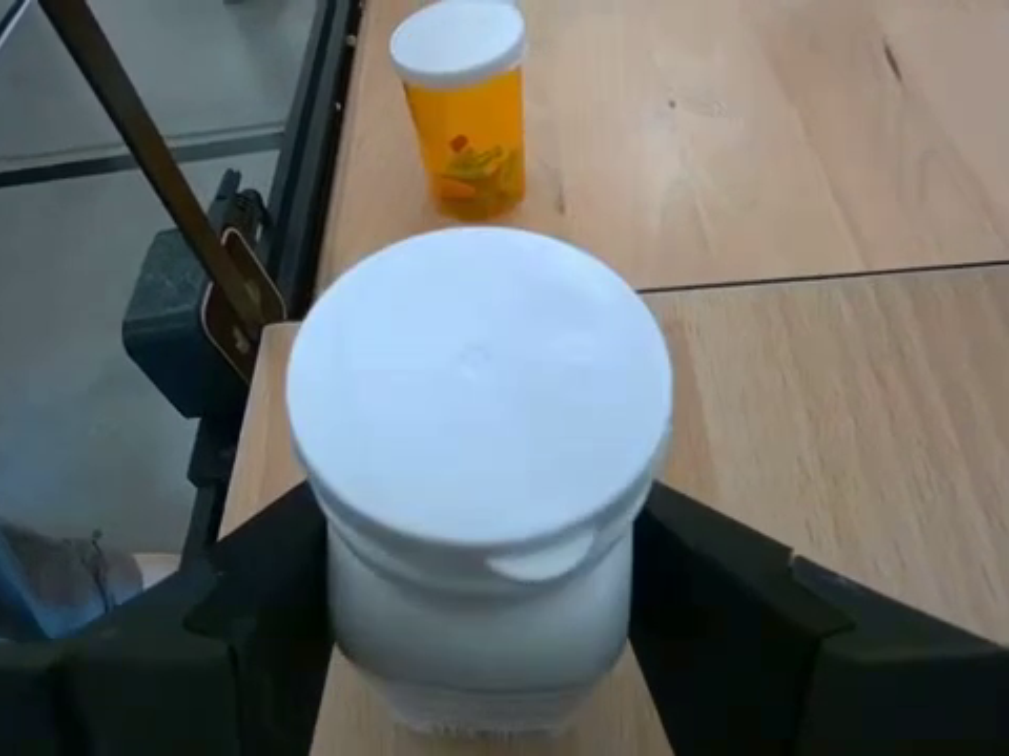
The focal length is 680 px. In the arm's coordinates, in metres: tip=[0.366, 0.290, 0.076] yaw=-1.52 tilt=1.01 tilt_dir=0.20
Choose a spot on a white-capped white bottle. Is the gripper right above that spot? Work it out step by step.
White-capped white bottle: at (476, 463)
Spot straight below the gripper: (489, 491)
Gap right in the image ~ 0.005 m
Gap up in the image ~ -0.017 m, ignoring height (the point only appears above the landing spot because of the viewpoint)
Image right, in the arm's axes = (cos(yaw), sin(yaw)) = (cos(-1.52), sin(-1.52)) = (0.051, -0.999)
Image up, in the arm's axes = (-sin(yaw), cos(yaw)) = (0.999, 0.051)
Move = gap right * image right + gap up * image up = 0.005 * (0.051, -0.999) + (-0.017) * (0.999, 0.051) = (-0.017, -0.006) m
New position = tip + move = (0.366, 0.290) + (-0.017, -0.006) = (0.349, 0.284) m
Distance to move = sqrt((-0.017)**2 + (-0.006)**2) = 0.018 m
Lined up (within 0.02 m)? 0.018 < 0.02, so yes
